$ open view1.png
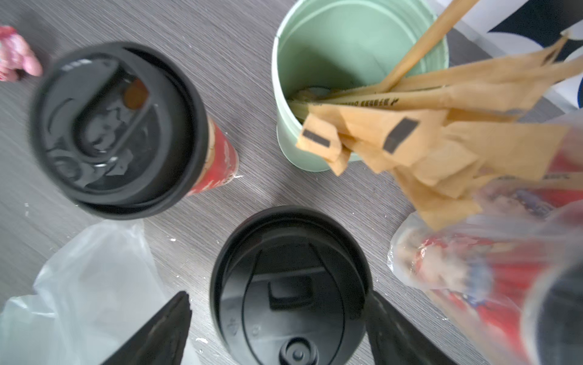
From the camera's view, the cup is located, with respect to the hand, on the left.
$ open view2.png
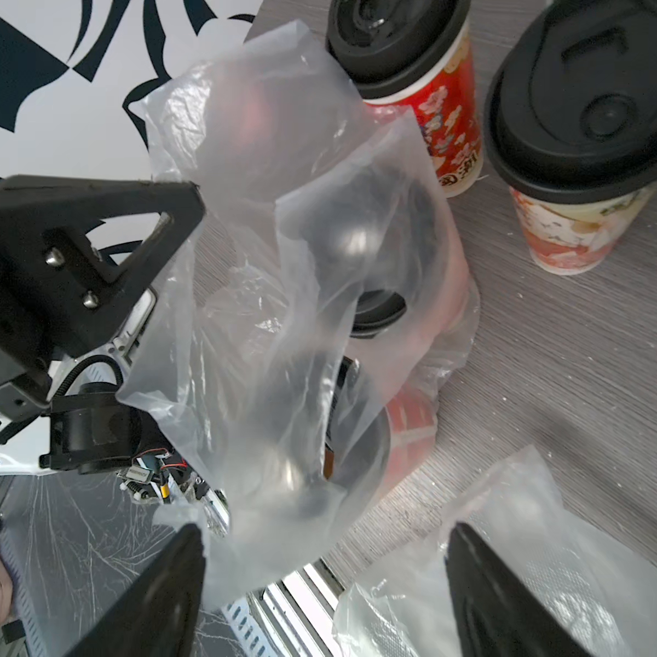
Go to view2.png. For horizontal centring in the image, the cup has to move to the left.
